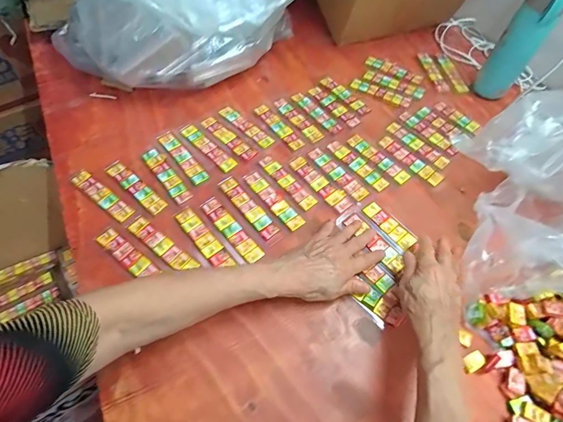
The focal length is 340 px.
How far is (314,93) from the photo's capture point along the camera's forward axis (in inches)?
25.56

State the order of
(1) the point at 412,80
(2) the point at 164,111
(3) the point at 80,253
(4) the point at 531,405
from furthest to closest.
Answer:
(1) the point at 412,80, (2) the point at 164,111, (3) the point at 80,253, (4) the point at 531,405

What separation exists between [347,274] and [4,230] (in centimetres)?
70.2

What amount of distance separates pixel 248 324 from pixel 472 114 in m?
0.55

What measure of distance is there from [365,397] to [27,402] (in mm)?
330

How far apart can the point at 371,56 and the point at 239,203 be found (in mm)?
445

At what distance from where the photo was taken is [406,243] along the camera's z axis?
49.4cm

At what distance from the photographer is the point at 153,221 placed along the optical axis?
1.607ft

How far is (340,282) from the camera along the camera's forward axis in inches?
16.96

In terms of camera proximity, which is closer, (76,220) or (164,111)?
(76,220)

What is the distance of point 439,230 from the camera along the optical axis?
0.51m

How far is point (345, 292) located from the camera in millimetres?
440

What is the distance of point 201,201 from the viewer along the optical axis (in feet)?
1.68

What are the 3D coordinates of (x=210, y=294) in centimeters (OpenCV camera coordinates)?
(-7.7, 9.0, 37.0)

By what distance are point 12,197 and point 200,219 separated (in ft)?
1.44

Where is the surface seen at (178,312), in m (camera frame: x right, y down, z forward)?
(-0.107, 0.105, 0.355)

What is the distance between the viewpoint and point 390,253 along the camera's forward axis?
19.13 inches

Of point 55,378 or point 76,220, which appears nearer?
point 55,378

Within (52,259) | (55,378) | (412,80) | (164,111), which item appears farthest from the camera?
(52,259)

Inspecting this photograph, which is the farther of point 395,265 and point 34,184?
point 34,184

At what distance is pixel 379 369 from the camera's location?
16.90 inches

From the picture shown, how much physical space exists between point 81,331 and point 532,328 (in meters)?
0.50

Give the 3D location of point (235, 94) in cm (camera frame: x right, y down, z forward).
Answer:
(-8.9, -22.5, 64.7)
